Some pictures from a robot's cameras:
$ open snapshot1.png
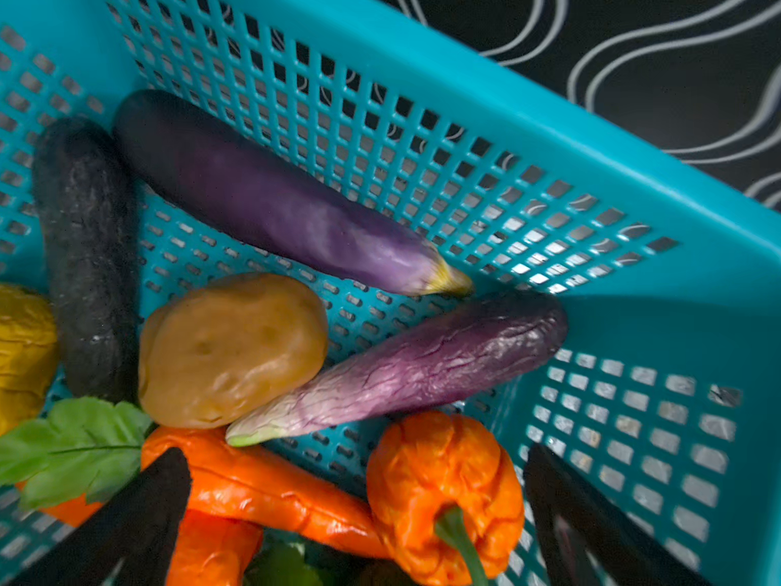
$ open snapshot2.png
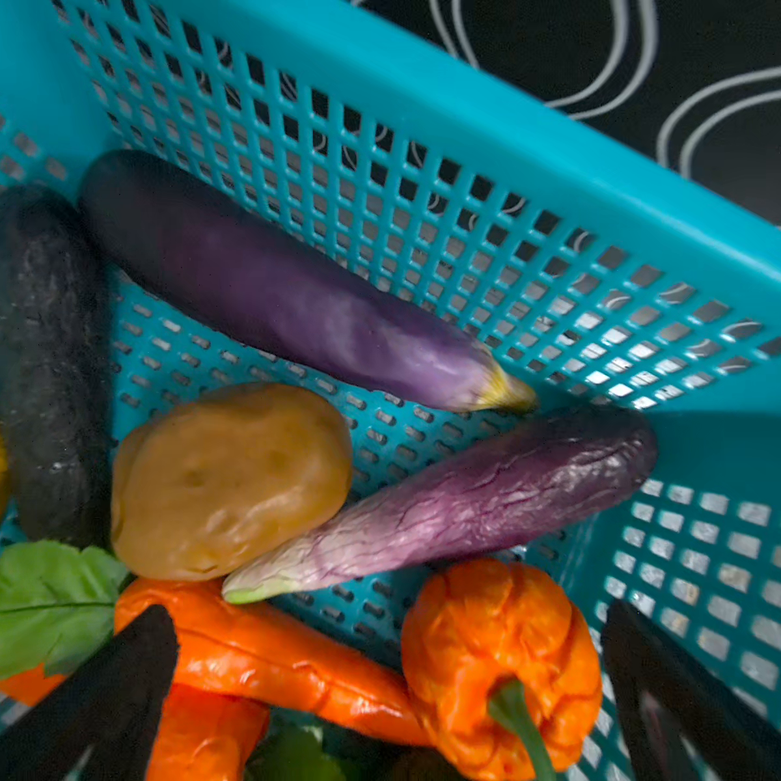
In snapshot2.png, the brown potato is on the left.
